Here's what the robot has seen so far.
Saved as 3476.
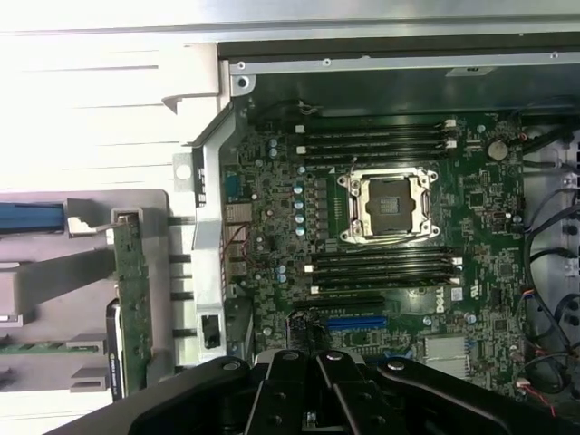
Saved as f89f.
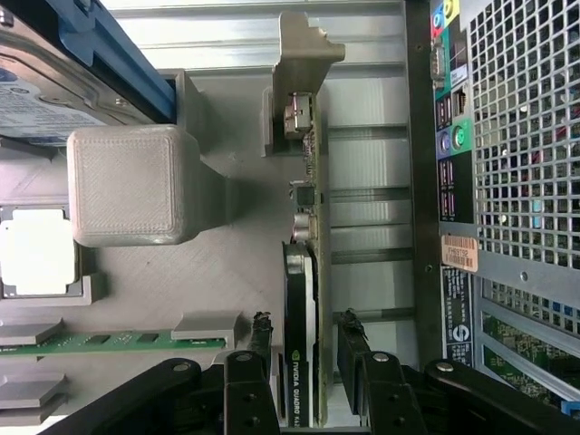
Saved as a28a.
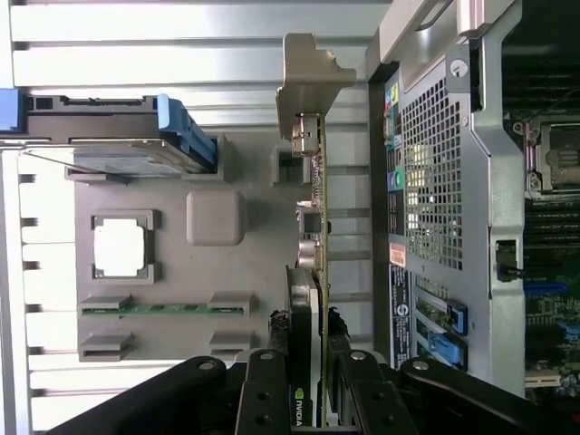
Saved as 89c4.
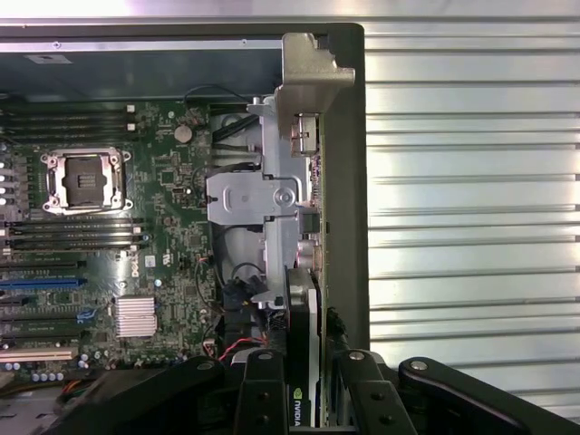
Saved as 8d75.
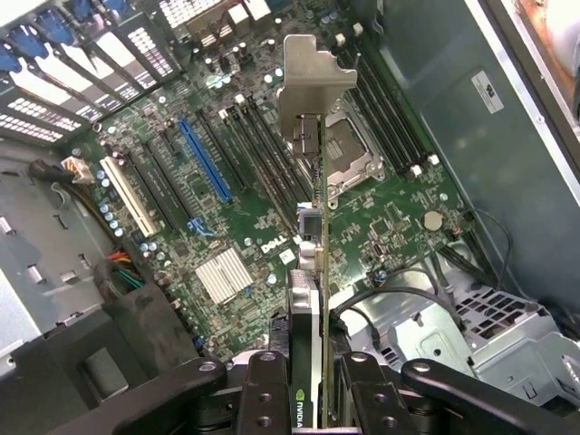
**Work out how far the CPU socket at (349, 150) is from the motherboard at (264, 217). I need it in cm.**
Roughly 10.8 cm

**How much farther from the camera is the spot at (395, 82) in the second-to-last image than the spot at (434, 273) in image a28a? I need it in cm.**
20.2 cm

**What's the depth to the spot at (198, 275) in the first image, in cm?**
Roughly 20.8 cm

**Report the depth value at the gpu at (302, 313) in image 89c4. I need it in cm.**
Roughly 13.3 cm

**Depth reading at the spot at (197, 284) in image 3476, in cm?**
Roughly 20.8 cm

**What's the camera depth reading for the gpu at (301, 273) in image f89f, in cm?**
Roughly 15.0 cm

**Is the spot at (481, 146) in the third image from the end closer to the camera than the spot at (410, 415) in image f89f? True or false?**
False

